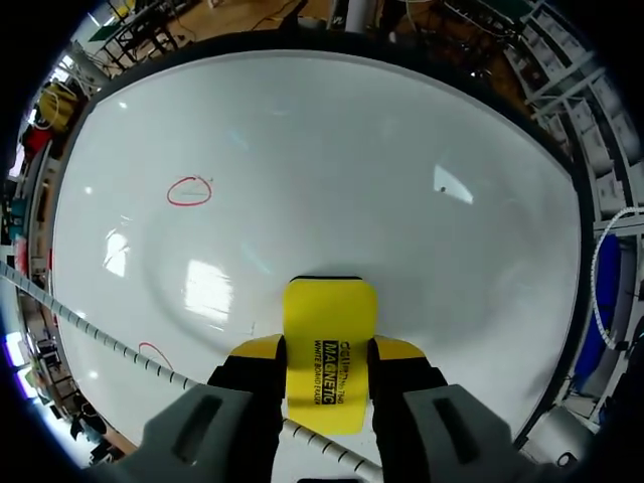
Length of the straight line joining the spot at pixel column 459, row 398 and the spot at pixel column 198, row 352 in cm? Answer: 16.5
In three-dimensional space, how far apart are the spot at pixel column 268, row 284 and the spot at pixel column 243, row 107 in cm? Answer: 13.9
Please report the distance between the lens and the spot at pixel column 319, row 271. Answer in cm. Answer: 13.1
